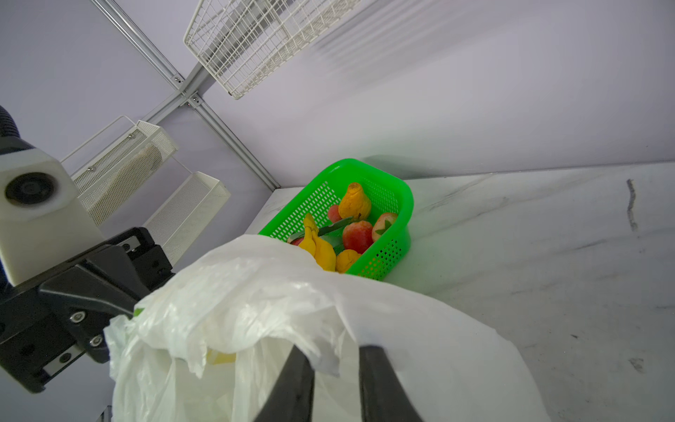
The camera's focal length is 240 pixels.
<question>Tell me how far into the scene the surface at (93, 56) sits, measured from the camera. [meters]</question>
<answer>Roughly 0.575 meters</answer>
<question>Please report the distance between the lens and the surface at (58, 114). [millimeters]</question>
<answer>Roughly 537 millimeters</answer>
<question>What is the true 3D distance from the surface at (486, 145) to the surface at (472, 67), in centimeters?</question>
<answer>Roughly 12.2 centimeters</answer>
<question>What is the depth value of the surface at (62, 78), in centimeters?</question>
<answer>Roughly 54.1 centimeters</answer>
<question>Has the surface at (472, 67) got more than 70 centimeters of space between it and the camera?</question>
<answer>No</answer>
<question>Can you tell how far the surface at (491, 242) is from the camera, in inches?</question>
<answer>Roughly 12.8 inches</answer>
